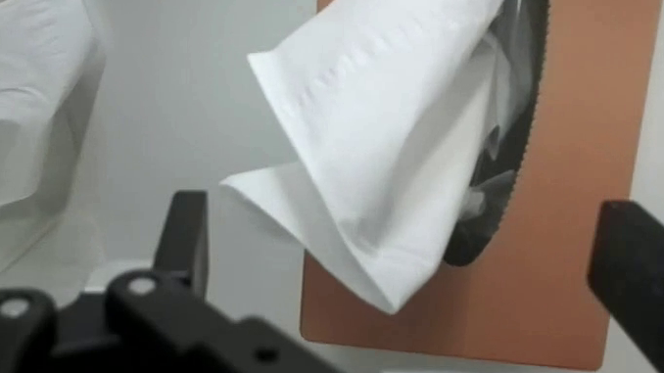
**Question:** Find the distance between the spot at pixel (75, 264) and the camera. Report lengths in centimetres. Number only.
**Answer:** 42.3

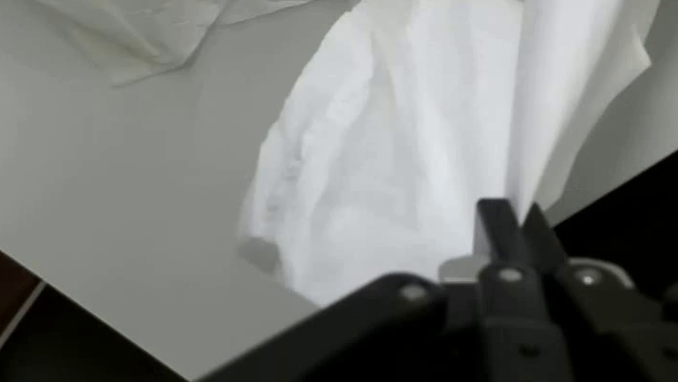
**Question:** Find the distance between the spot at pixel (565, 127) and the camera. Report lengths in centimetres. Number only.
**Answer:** 16.1

